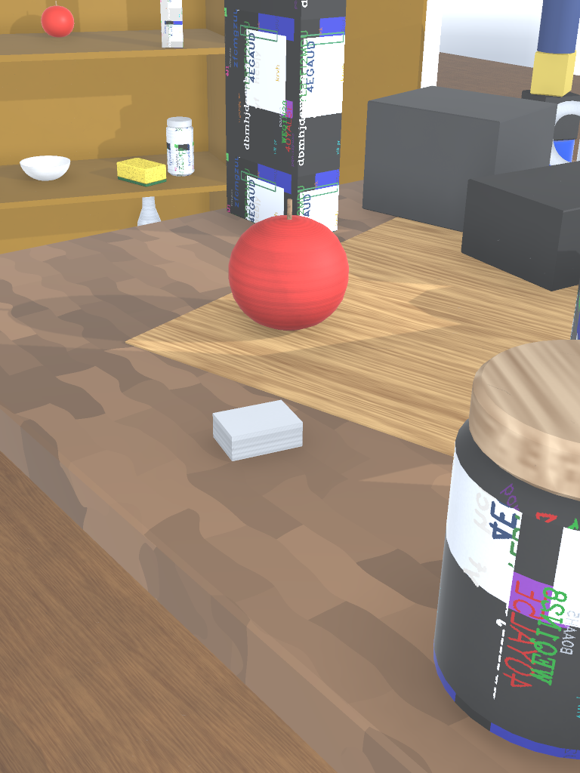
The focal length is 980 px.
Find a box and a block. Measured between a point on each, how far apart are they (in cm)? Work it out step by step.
Box: pixel (448, 149), depth ≈ 65.9 cm
Block: pixel (553, 73), depth ≈ 78.9 cm
Difference across the image ≈ 14.0 cm
Depth difference = 78.9 - 65.9 = 13.0 cm
Distance = √(difference across the image² + depth difference²) = √(14.0² + 13.0²) = 19.1 cm
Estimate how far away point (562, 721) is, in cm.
25.2
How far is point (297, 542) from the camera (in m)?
0.351
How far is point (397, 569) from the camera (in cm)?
33.7
